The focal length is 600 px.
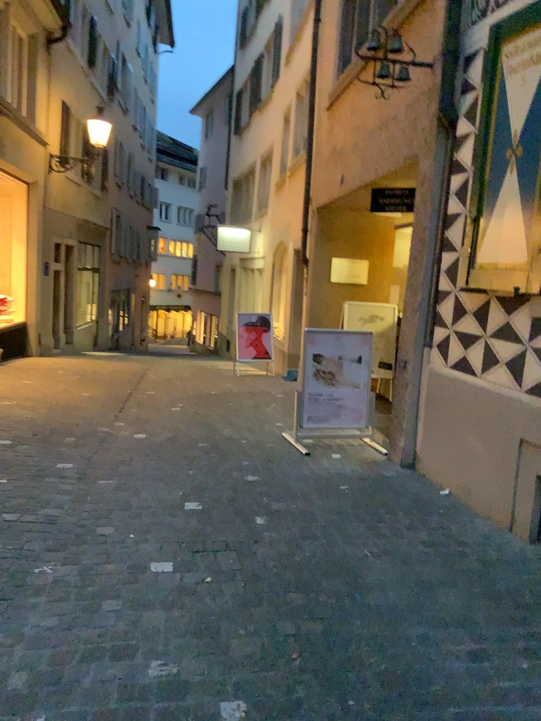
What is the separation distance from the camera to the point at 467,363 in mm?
3926

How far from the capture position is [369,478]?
4340mm

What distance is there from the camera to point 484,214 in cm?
375

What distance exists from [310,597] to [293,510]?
107 cm

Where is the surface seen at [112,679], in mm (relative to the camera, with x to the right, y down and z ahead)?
(-517, 1076, 1969)

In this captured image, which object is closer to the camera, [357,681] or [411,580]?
[357,681]

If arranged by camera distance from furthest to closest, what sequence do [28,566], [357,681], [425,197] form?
[425,197] > [28,566] > [357,681]

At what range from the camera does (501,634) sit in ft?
7.77

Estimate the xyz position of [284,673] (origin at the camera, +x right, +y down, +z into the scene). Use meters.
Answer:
(0.05, 1.10, 2.05)

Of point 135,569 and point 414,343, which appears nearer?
point 135,569

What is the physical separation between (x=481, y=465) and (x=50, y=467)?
2849 millimetres

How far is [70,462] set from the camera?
168 inches

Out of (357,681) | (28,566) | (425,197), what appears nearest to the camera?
(357,681)

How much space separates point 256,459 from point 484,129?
2.85 m

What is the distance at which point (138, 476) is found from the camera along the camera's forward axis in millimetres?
4070

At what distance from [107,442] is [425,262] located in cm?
287

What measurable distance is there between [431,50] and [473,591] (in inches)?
150

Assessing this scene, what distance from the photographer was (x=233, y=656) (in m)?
2.12

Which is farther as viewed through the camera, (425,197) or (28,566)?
(425,197)

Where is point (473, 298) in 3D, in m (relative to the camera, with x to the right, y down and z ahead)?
(1.33, -0.35, 3.88)

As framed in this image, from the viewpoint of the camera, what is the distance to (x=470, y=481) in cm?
381

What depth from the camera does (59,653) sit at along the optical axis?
2100mm

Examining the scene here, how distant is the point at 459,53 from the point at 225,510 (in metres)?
3.45
